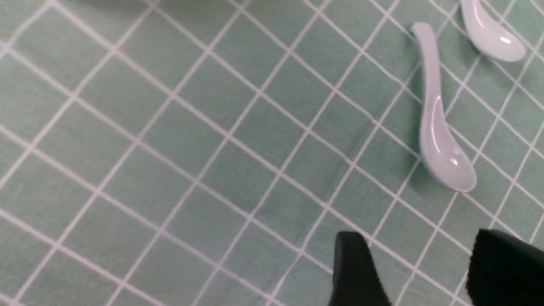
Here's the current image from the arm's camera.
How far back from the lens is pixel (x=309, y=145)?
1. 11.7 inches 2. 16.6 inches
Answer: 1
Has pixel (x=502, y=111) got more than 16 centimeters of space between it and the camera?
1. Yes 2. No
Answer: 1
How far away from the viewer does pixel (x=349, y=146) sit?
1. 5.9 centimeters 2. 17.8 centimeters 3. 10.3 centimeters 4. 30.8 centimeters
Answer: 4
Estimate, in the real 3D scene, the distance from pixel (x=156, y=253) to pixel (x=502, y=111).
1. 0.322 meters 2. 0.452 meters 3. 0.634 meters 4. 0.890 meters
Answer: 1
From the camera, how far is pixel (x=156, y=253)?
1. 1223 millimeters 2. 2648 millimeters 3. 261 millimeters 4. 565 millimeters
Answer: 3
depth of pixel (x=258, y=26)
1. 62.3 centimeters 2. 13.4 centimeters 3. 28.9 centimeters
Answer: 3
